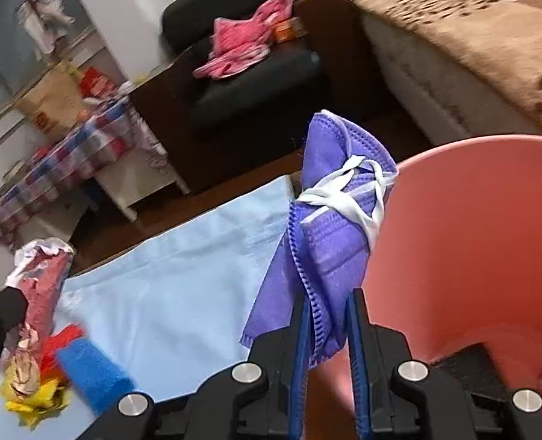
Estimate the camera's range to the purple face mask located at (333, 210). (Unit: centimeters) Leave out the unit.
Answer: 12.7
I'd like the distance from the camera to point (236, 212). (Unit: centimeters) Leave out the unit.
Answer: 37.3
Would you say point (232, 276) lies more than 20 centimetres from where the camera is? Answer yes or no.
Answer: yes
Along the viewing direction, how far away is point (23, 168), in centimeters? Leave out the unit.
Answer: 185.5
